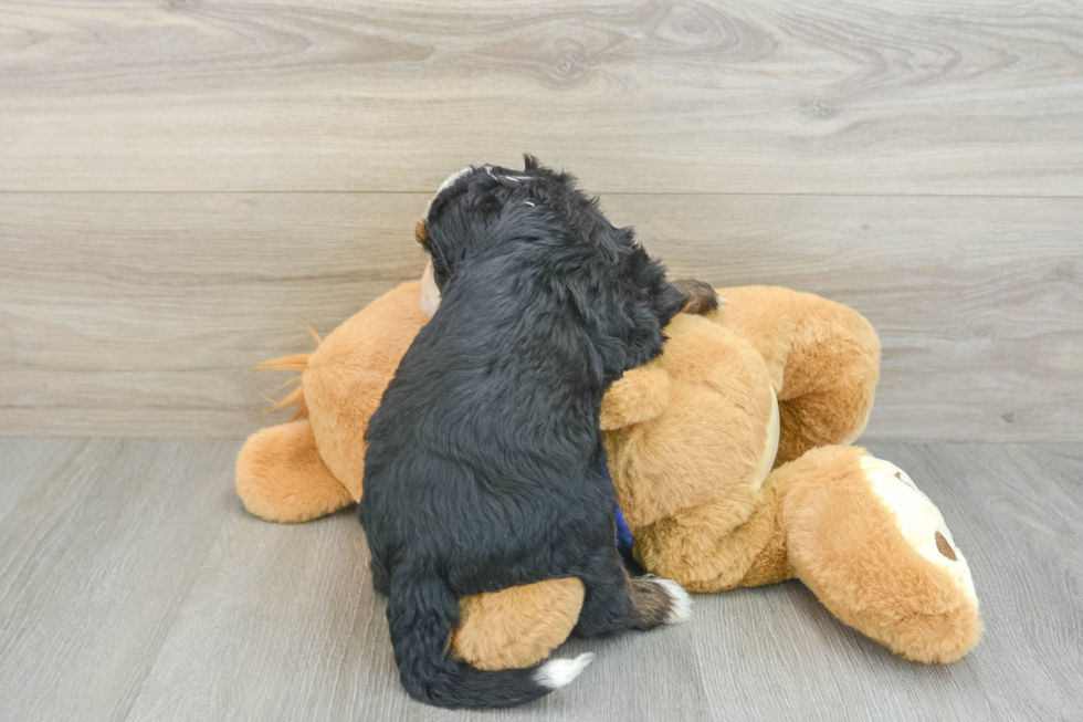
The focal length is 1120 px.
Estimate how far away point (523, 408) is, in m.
0.697
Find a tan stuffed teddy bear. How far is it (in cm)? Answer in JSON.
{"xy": [679, 470], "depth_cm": 76.4}
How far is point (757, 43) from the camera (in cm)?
88.6
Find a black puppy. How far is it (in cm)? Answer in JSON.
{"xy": [510, 426], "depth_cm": 69.5}
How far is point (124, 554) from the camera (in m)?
0.862
